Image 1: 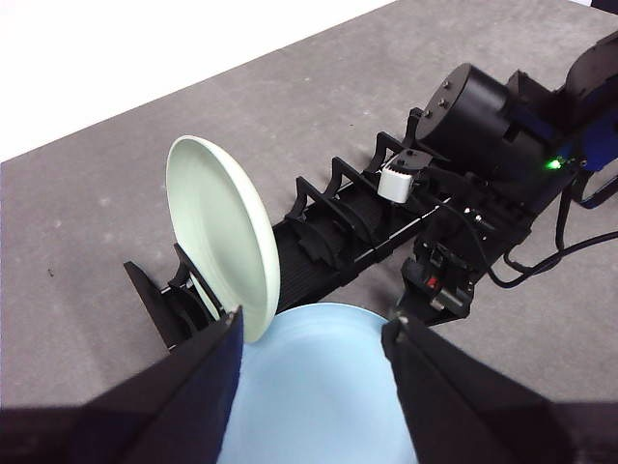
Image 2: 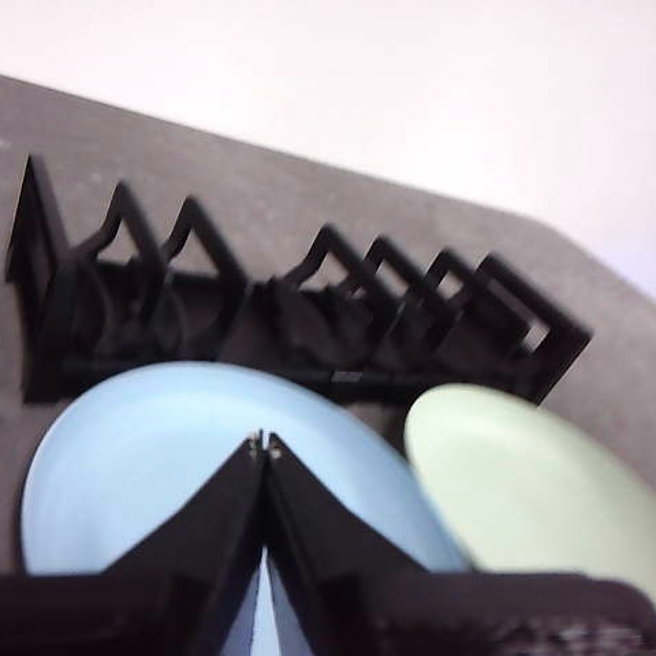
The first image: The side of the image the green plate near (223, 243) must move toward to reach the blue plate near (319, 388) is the right.
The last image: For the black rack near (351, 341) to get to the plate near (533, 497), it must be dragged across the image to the right.
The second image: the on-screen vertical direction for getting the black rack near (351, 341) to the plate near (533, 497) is down
